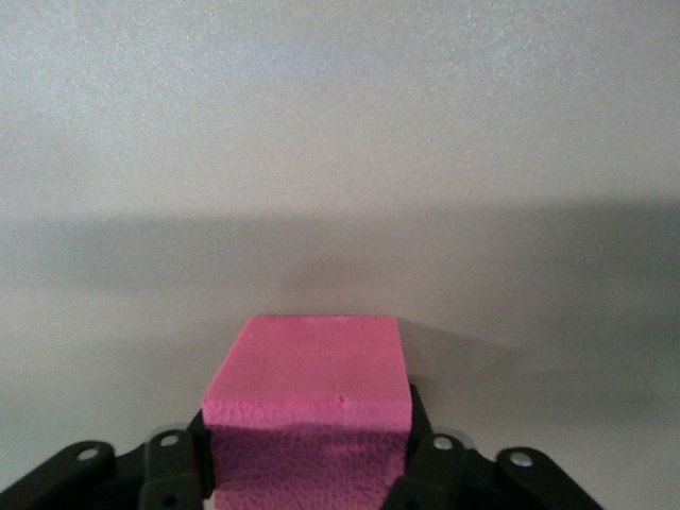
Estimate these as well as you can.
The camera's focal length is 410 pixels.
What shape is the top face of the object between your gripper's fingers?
Roughly a four-sided trapezoid
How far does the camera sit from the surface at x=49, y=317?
7.0 inches
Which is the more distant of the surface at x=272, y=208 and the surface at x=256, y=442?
the surface at x=272, y=208
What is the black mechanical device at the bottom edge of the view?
Gripper
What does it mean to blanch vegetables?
Briefly boil, then chill them
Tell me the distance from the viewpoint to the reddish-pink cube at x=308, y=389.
4.7 inches
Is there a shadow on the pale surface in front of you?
Yes, there is
